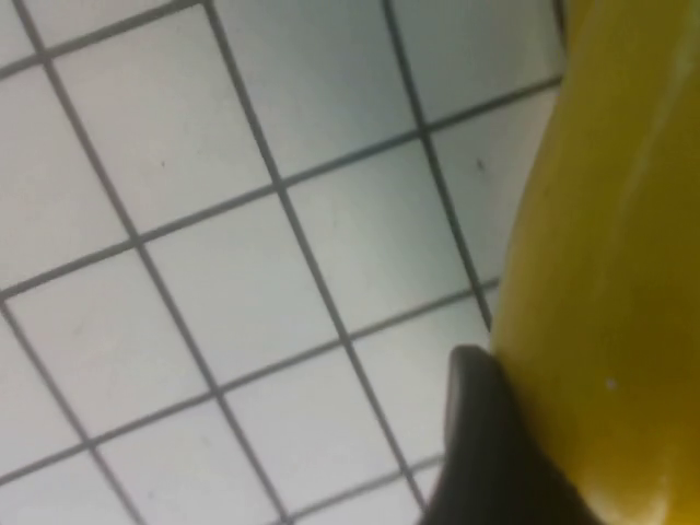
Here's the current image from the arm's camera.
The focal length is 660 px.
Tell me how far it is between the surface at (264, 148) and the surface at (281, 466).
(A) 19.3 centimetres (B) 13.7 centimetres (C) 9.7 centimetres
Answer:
(C) 9.7 centimetres
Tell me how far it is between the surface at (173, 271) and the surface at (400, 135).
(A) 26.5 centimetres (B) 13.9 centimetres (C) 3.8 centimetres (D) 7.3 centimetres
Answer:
(D) 7.3 centimetres
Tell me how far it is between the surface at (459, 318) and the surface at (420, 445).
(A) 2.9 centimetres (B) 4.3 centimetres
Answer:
(B) 4.3 centimetres
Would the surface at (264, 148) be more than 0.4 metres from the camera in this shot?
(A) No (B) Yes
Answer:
(A) No
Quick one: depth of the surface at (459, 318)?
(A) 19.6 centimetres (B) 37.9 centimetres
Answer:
(A) 19.6 centimetres
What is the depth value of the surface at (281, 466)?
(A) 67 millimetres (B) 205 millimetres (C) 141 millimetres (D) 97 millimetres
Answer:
(B) 205 millimetres
